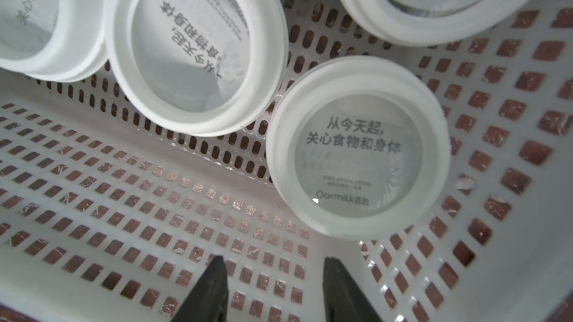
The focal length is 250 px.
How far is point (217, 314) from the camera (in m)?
0.081
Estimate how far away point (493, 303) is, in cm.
8.2
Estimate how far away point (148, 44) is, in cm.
10.2
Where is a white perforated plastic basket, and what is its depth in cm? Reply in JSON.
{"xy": [84, 208], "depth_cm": 14.7}
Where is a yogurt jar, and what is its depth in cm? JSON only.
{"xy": [359, 155], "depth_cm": 10.6}
